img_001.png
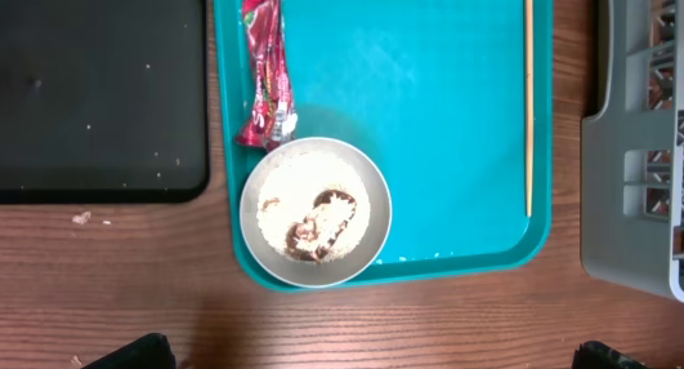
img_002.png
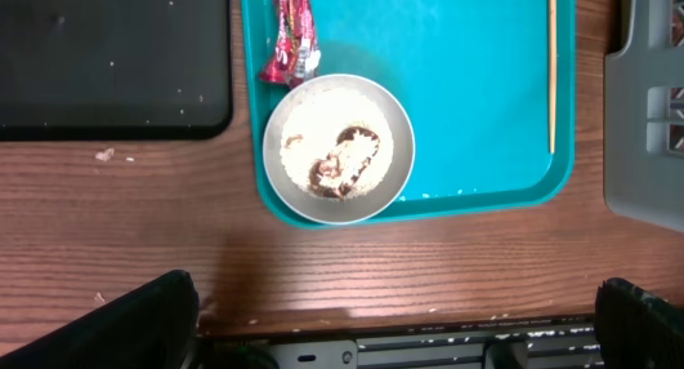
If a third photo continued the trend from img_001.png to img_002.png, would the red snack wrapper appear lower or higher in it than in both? higher
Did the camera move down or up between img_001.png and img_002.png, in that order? down
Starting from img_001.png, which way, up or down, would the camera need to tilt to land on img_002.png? down
